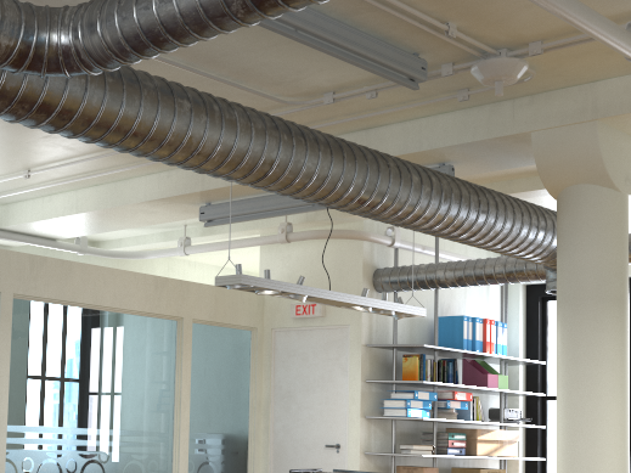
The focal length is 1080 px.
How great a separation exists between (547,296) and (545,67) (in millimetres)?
8501

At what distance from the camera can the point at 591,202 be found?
9.50 metres

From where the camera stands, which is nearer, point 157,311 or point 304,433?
point 157,311

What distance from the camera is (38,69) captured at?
5346 millimetres

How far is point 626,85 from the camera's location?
9.18 metres

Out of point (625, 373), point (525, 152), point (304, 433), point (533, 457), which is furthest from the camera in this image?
point (533, 457)

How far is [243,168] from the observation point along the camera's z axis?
24.3 feet

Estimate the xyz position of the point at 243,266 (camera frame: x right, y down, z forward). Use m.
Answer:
(-1.21, 0.51, 18.83)

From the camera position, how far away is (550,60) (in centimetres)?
879

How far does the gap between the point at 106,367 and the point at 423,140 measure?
15.6 feet

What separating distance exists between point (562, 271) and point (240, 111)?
349cm

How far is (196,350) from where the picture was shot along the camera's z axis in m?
13.9

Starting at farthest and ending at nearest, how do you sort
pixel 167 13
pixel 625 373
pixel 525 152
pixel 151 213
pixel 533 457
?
pixel 533 457
pixel 151 213
pixel 525 152
pixel 625 373
pixel 167 13

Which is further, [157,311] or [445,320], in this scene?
[445,320]

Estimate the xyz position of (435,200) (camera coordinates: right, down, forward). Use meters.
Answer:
(0.91, -0.28, 9.15)

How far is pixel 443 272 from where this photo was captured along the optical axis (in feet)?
45.2

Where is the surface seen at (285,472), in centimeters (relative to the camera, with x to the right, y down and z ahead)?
(-37, 310, 1441)

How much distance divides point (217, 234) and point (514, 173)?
4.29 m

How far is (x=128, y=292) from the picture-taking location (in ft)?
42.4

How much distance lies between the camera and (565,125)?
9.43 meters

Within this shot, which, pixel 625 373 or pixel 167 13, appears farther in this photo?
pixel 625 373

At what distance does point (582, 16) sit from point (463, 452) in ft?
28.9

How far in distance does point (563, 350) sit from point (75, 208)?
5.93 meters
